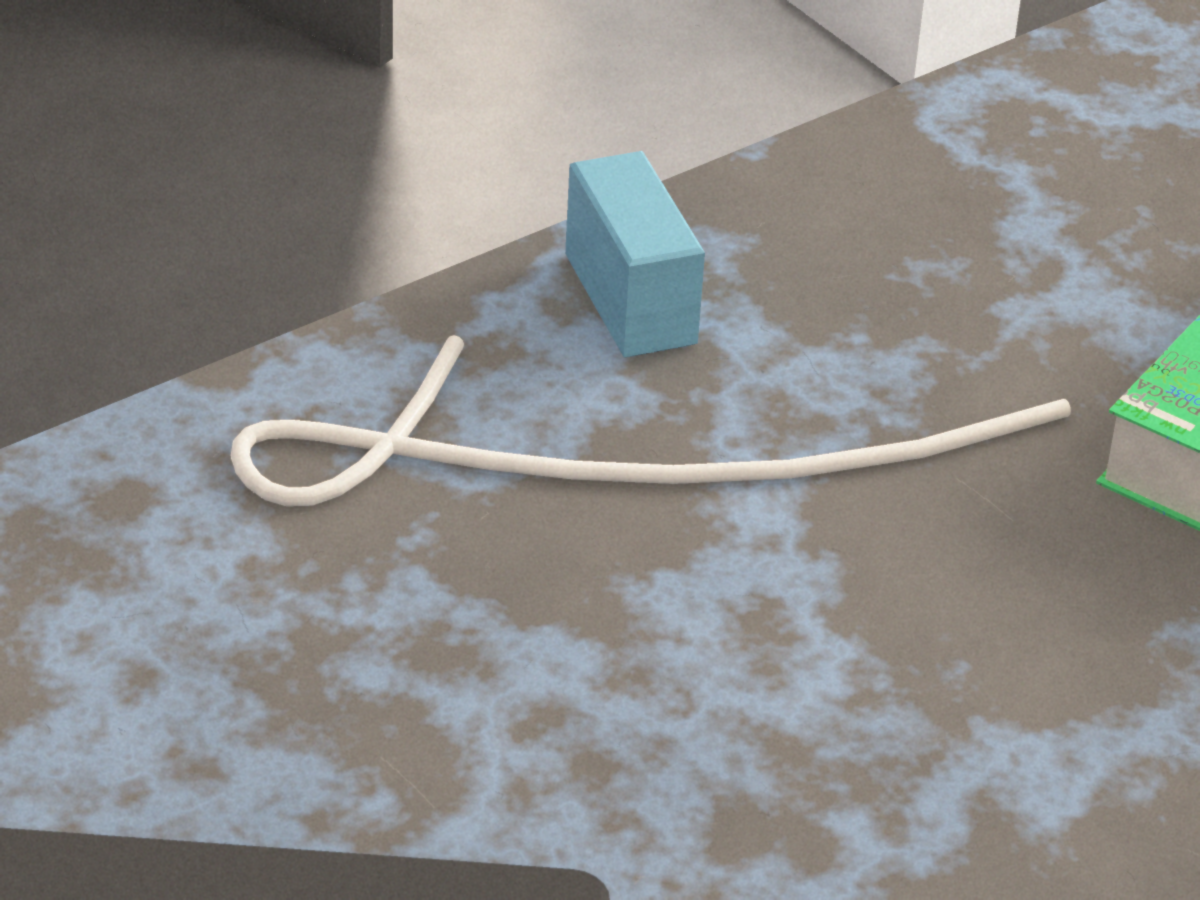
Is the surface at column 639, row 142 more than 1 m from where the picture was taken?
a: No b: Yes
b
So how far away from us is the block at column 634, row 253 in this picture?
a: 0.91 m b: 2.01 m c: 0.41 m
a
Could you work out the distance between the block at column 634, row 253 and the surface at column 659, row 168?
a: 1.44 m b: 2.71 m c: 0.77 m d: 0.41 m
a
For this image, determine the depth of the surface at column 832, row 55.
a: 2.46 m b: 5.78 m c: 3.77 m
a
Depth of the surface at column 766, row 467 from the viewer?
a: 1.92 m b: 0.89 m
b
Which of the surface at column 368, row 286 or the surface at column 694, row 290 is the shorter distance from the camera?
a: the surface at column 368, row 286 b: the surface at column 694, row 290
b
